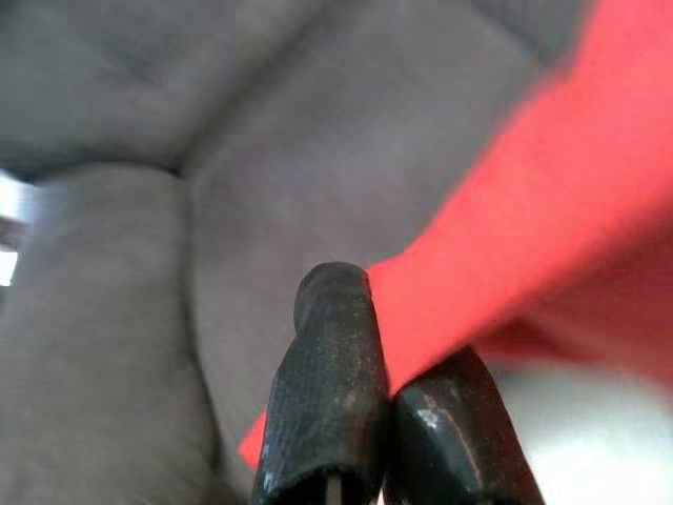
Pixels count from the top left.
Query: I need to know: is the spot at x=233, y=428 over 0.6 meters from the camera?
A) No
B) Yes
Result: A
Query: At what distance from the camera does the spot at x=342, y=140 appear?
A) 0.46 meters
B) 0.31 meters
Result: A
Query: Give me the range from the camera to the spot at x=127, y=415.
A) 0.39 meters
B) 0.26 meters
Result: A
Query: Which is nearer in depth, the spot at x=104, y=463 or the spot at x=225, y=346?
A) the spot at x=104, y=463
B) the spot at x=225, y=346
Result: A
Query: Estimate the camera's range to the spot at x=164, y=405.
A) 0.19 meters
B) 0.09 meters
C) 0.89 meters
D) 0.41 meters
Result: D
